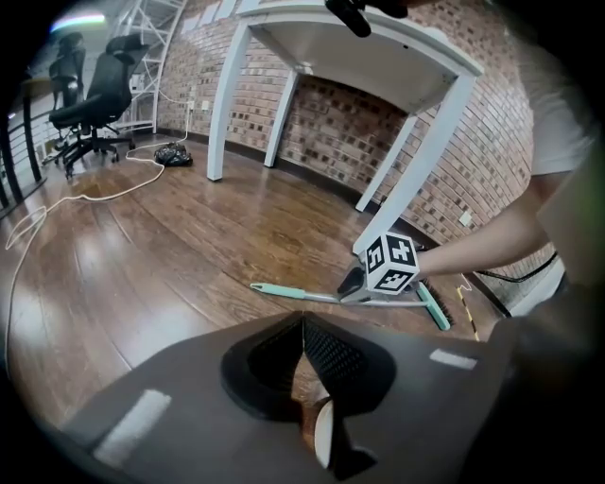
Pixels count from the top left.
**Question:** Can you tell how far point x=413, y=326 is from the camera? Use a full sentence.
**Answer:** The distance between the camera and point x=413, y=326 comes out to 352 mm.

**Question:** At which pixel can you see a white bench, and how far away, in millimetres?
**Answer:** x=421, y=162, 301 mm

